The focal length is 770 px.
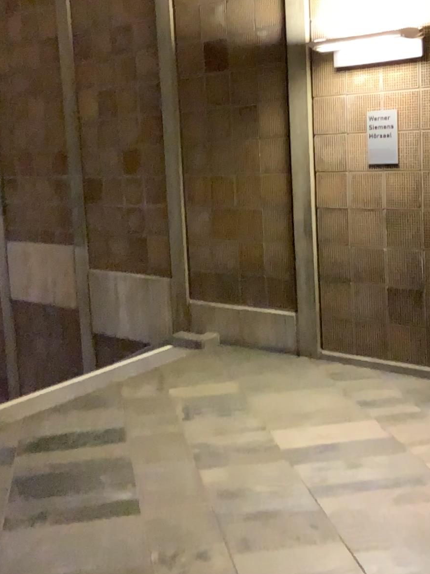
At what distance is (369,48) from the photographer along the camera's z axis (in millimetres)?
4882

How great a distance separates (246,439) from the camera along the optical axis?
4184 millimetres

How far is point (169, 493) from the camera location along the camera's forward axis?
3599mm

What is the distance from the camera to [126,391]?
5.00 meters

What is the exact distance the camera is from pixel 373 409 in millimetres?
4515

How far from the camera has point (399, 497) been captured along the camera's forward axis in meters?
3.47

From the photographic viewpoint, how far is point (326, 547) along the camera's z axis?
3092 millimetres

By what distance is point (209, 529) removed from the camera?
10.7ft

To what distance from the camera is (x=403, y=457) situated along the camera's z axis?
12.7 ft
